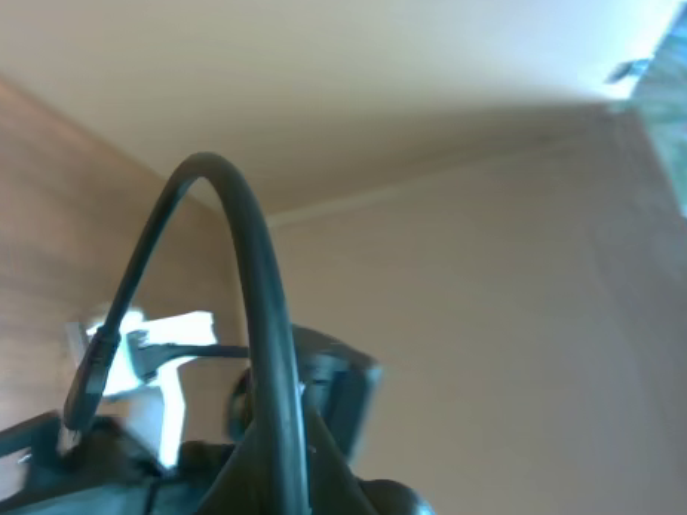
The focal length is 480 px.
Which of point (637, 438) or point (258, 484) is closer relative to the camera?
point (258, 484)

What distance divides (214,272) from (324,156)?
0.966 feet

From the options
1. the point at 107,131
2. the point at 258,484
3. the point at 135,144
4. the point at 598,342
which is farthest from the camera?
the point at 598,342

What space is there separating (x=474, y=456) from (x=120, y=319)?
73.6 cm

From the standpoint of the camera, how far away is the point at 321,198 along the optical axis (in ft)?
3.102

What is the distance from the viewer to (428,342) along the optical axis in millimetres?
857

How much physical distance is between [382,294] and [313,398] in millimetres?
650

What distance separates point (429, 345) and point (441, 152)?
0.341 m

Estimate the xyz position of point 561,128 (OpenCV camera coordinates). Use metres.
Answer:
(0.378, -0.226, 0.881)

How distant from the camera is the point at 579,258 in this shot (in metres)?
0.833

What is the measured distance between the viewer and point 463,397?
824 millimetres

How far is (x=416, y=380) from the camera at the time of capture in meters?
0.847

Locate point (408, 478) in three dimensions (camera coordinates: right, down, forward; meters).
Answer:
(0.107, 0.369, 0.815)

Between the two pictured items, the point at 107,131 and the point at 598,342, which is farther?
the point at 598,342

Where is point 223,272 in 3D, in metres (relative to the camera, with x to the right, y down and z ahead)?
(-0.234, 0.029, 0.914)

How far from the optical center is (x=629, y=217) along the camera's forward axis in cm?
82.9

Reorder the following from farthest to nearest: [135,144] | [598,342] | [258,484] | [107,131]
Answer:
[598,342]
[135,144]
[107,131]
[258,484]

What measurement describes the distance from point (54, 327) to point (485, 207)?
27.87 inches

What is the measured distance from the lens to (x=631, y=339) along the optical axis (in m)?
0.791

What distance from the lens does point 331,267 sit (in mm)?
928

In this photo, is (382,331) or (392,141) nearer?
(392,141)

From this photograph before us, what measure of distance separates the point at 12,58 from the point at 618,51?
78.1 cm

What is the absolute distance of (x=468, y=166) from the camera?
0.909 metres
